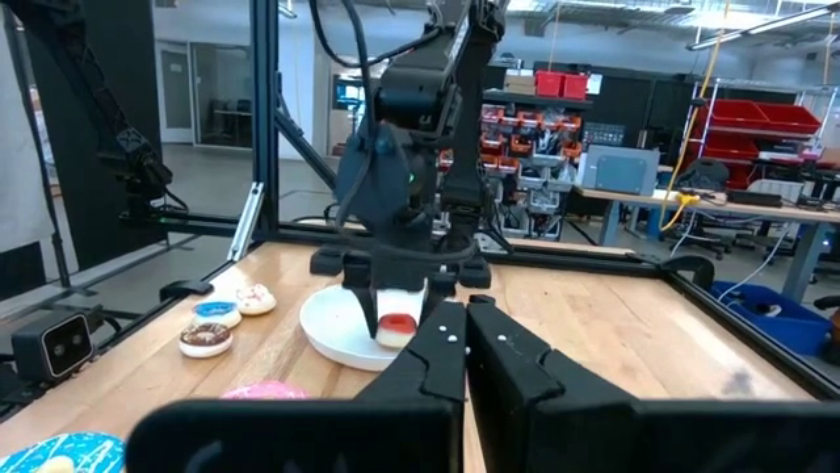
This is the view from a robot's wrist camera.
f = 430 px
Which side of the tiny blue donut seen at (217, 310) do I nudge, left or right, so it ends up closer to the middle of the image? left
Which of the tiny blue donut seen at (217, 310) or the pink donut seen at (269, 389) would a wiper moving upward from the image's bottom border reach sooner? the pink donut
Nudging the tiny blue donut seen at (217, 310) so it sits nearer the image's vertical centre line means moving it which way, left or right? right
